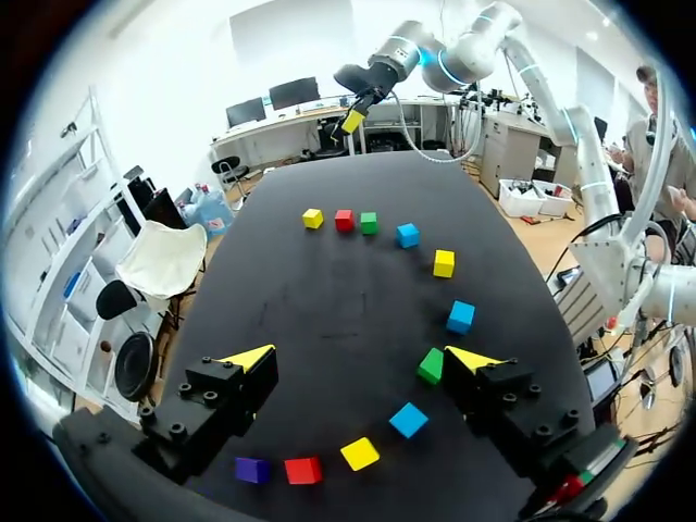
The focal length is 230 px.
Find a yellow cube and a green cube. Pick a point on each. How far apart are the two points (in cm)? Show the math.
Yellow cube: at (443, 269), depth: about 34.4 cm
Green cube: at (431, 367), depth: about 23.4 cm
Gap in the image plane: about 12.1 cm
Depth gap = 34.4 - 23.4 = 11.0 cm
Distance = sqrt(gap in the image plane^2 + depth gap^2) = sqrt(12.1^2 + 11.0^2) = 16.4 cm
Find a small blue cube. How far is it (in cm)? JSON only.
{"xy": [407, 233], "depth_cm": 39.4}
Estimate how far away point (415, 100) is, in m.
2.022
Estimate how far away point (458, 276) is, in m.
0.354
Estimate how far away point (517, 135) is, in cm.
134.6
